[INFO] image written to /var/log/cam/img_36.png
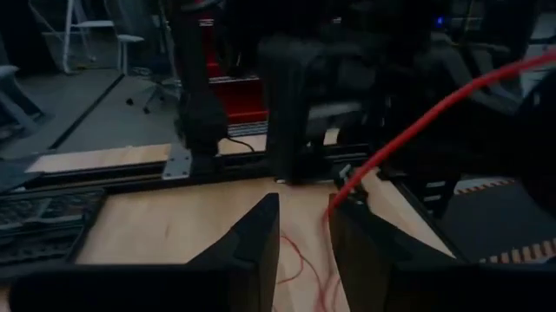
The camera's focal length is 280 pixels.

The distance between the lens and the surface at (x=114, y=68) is 13.4 ft.
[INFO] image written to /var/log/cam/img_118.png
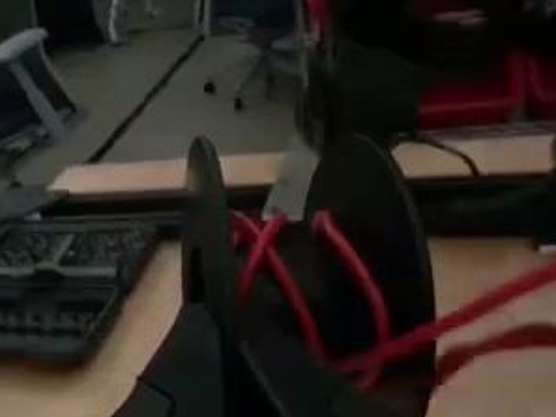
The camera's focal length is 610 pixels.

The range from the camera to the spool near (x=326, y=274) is 0.5 ft.
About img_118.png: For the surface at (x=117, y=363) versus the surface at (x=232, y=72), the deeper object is the surface at (x=232, y=72).
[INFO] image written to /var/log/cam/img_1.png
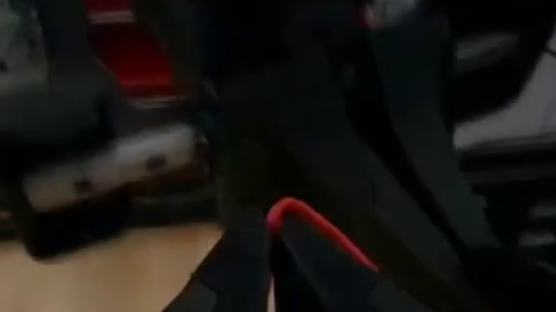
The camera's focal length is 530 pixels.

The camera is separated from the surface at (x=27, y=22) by 10.1 ft.
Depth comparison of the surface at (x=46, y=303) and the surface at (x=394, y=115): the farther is the surface at (x=46, y=303).
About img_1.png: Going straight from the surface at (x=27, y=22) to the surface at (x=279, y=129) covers 11.3 ft.
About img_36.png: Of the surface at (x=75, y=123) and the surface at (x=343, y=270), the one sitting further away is the surface at (x=75, y=123).
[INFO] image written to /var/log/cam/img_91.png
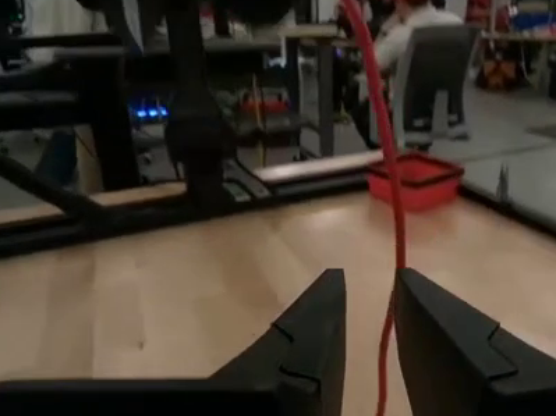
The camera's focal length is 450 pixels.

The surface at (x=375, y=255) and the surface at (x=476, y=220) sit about 0.6 ft from each other.
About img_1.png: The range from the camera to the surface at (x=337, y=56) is 0.5 ft.
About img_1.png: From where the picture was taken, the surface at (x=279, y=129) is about 0.5 ft away.
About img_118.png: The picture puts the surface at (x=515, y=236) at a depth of 1.7 ft.
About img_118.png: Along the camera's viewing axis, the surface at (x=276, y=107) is 9.8 ft out.
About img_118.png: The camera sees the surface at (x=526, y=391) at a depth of 1.3 ft.
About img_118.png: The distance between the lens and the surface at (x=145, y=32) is 15.9 ft.
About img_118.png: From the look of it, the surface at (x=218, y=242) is 0.4 ft from the camera.
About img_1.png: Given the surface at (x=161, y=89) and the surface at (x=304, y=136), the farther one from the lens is the surface at (x=161, y=89).
